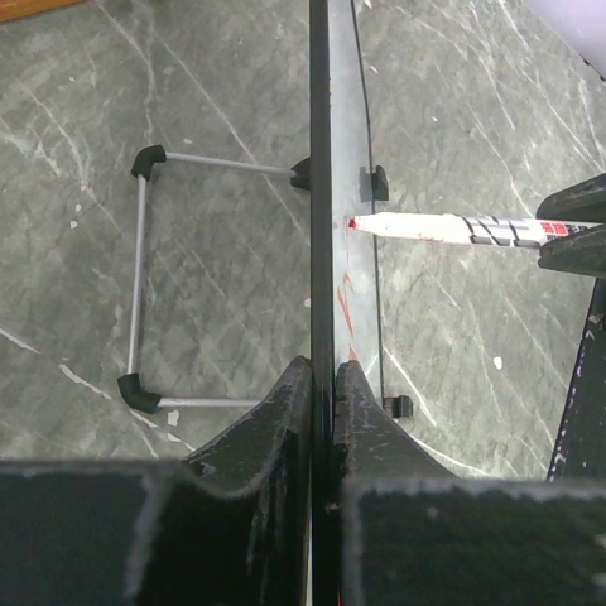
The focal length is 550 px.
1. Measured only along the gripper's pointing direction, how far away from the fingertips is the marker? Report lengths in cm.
4.8
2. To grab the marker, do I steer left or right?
right
